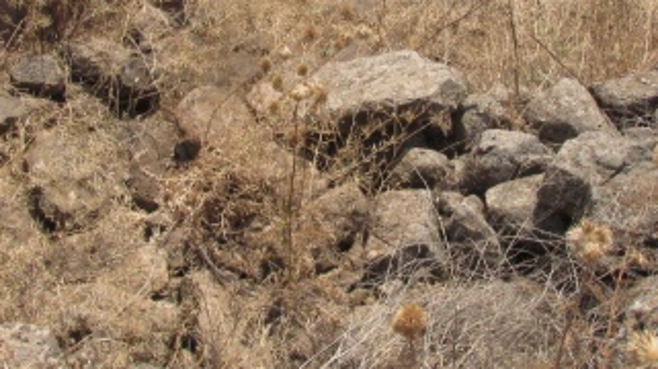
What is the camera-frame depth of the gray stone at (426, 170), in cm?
468.4
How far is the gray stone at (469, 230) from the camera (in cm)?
414.8
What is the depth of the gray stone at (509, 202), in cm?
420.9
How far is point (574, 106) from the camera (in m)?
4.738
